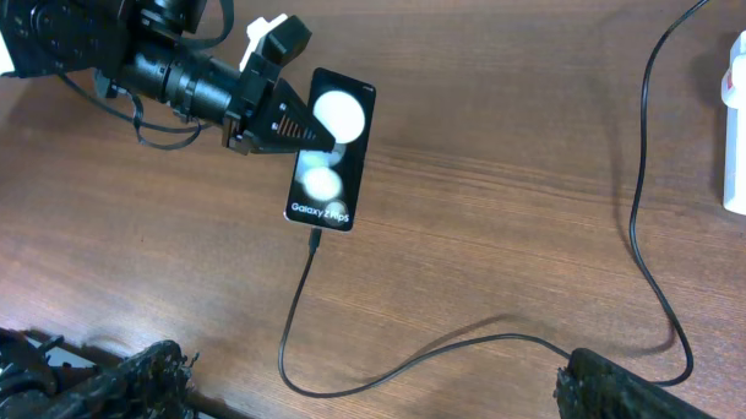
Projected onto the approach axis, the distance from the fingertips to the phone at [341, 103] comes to 0.357 m.
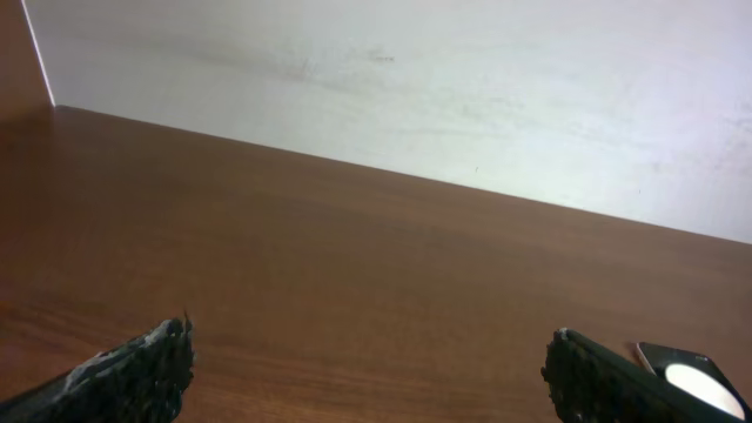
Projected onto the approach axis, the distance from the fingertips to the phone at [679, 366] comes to 0.180 m.
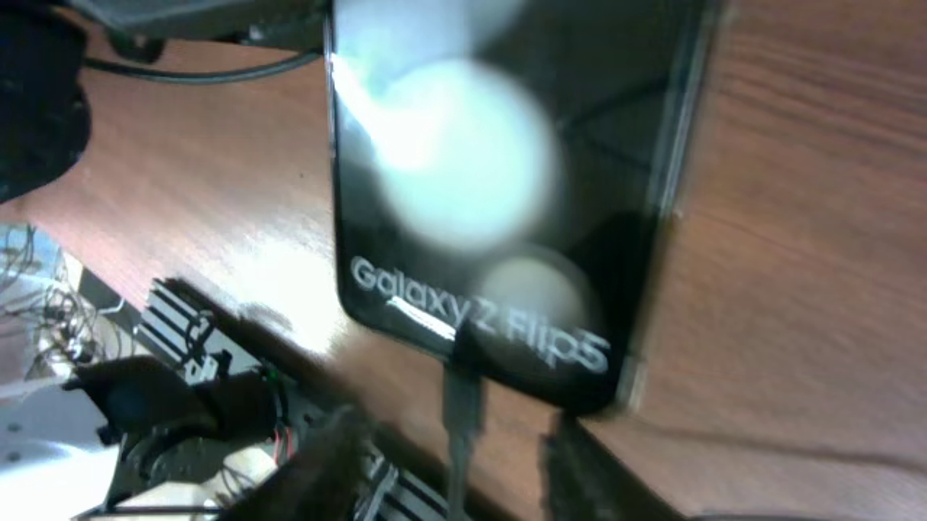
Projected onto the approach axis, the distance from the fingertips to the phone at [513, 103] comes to 0.010 m.
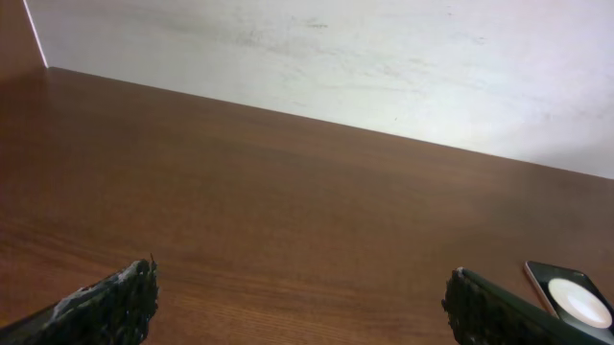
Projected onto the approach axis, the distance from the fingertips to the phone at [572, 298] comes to 0.165 m.
